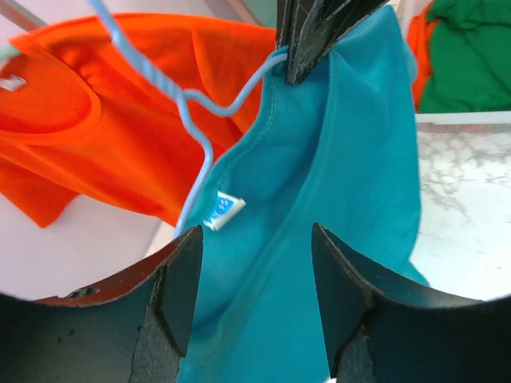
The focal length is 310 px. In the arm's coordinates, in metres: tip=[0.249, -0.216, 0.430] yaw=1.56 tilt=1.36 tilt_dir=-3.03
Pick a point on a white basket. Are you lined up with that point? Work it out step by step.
White basket: pixel (485, 121)
Spot straight below the gripper: (390, 307)
Error right in the picture ~ 0.174 m
Error up in the picture ~ 0.220 m
Picture right, in the arm's axes = (cos(yaw), sin(yaw)) = (cos(1.56), sin(1.56)) = (0.011, 1.000)
Picture up, in the arm's axes = (-sin(yaw), cos(yaw)) = (-1.000, 0.011)
Move = error right * picture right + error up * picture up = 0.174 * (0.011, 1.000) + 0.220 * (-1.000, 0.011) = (-0.218, 0.176) m
Target = tip + move = (0.249, -0.216) + (-0.218, 0.176) = (0.031, -0.040) m
Distance to move = sqrt((-0.218)**2 + 0.176**2) = 0.280 m
Lined up (within 0.02 m)? 0.280 >= 0.02, so no
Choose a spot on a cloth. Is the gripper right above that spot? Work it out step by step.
Cloth: pixel (88, 129)
Spot straight below the gripper: (390, 307)
Error right in the picture ~ -0.254 m
Error up in the picture ~ 0.180 m
Picture right, in the arm's axes = (cos(yaw), sin(yaw)) = (cos(1.56), sin(1.56)) = (0.011, 1.000)
Picture up, in the arm's axes = (-sin(yaw), cos(yaw)) = (-1.000, 0.011)
Move = error right * picture right + error up * picture up = -0.254 * (0.011, 1.000) + 0.180 * (-1.000, 0.011) = (-0.183, -0.252) m
Target = tip + move = (0.249, -0.216) + (-0.183, -0.252) = (0.066, -0.468) m
Distance to move = sqrt((-0.183)**2 + (-0.252)**2) = 0.311 m
Lined up (within 0.02 m)? 0.311 >= 0.02, so no
